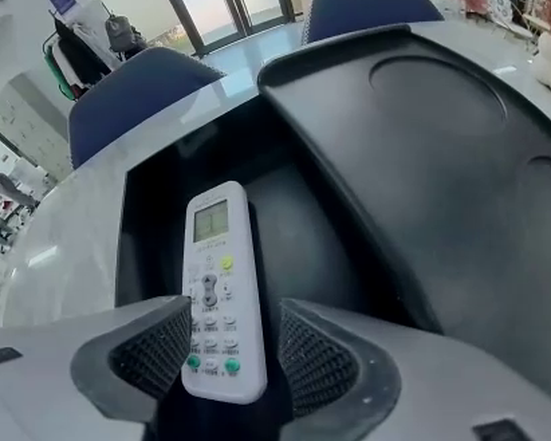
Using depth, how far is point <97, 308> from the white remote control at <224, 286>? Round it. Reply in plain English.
6 inches
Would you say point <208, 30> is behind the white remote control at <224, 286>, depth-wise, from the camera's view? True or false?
True.
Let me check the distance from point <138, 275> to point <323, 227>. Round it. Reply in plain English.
roughly 5 inches
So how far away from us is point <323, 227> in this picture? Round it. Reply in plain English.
Looks like 5 inches.
